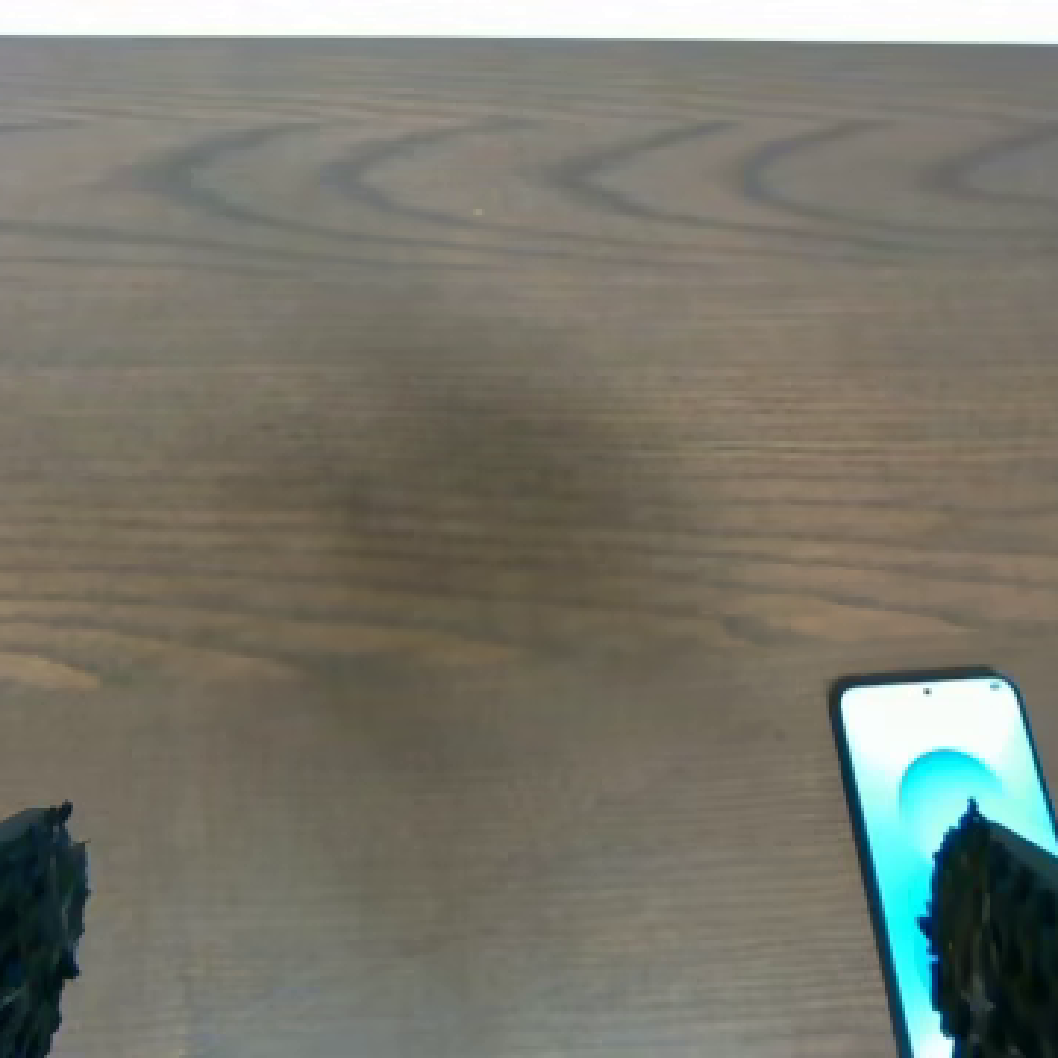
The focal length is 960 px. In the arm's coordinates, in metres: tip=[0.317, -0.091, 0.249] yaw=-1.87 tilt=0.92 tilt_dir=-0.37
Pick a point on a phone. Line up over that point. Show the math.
Phone: pixel (936, 747)
Spot straight below the gripper: (439, 960)
Error right in the image ≈ 0.185 m
Error up in the image ≈ 0.076 m
Image right, in the arm's axes = (cos(yaw), sin(yaw)) = (cos(-1.87), sin(-1.87)) = (-0.295, -0.956)
Image up, in the arm's axes = (-sin(yaw), cos(yaw)) = (0.956, -0.295)
Move = error right × image right + error up × image up = 0.185 × (-0.295, -0.956) + 0.076 × (0.956, -0.295) = (0.018, -0.199) m
Target = tip + move = (0.317, -0.091) + (0.018, -0.199) = (0.335, -0.290) m
Distance to move = √(0.018² + (-0.199)²) = 0.200 m
Lined up before the move (within 0.02 m)? 0.200 ≥ 0.02, so no
